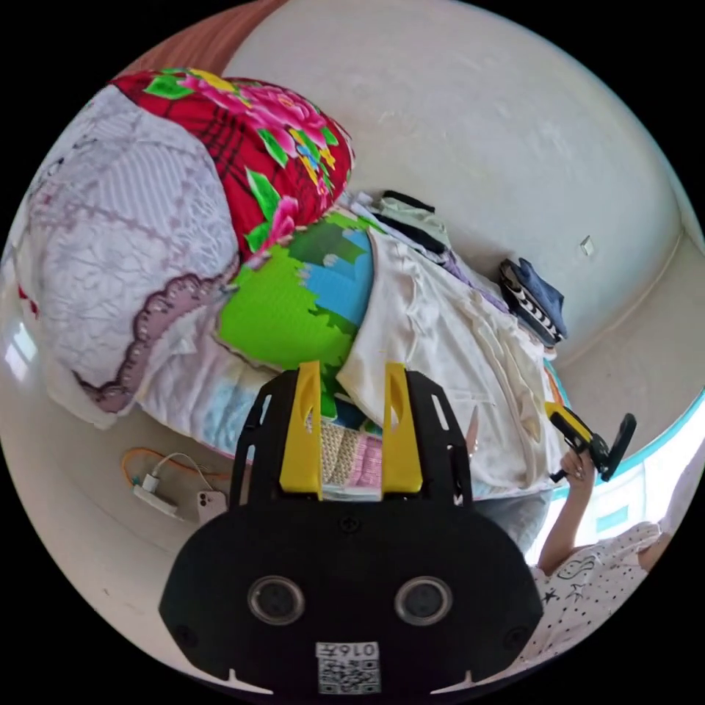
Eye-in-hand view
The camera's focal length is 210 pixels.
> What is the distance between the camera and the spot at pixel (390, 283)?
395mm
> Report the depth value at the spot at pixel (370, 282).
382mm
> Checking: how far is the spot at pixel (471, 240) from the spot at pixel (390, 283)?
1000mm
